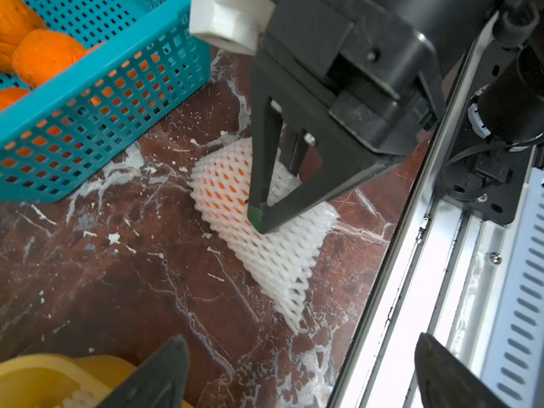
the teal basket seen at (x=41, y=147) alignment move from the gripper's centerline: left 7 in; up 2 in
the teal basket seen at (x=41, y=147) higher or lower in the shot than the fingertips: higher
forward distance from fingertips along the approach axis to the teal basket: 4 in
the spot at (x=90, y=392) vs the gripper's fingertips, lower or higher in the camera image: lower
